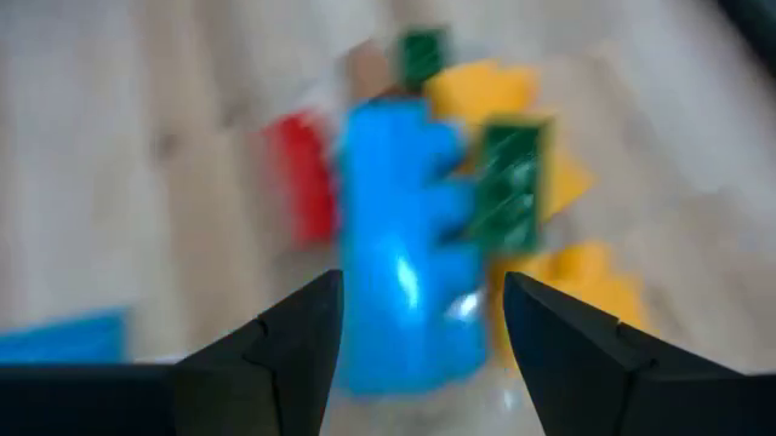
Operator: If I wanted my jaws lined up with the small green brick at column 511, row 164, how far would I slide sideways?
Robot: 5 cm right or so.
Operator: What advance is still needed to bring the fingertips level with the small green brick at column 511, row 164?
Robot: 9 cm.
